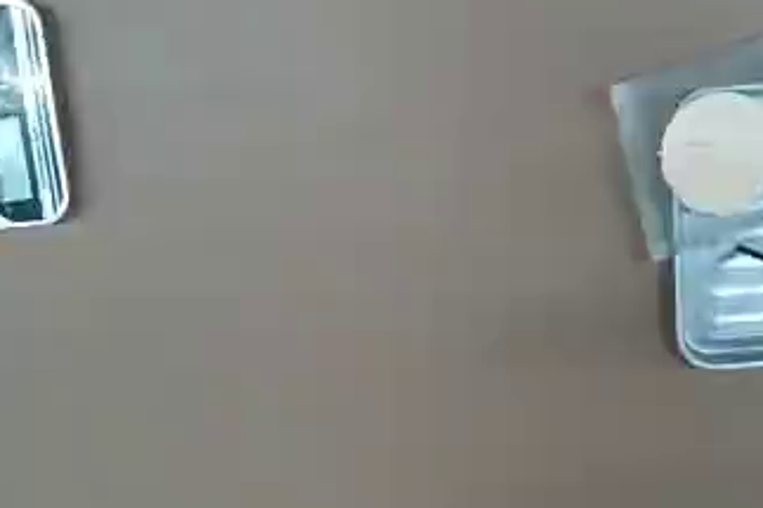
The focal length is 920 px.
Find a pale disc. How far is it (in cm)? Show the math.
Position in the image: (721, 152)
Edges: (719, 90), (719, 216)
Size in the image = 216 - 90 = 126 px
Real size ≈ 8.5 cm
Depth = focal length * real size / size in the image = 920 * 8.5 / 126 = 62.1 cm
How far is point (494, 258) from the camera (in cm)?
64.6
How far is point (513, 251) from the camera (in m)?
0.645
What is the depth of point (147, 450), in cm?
66.1
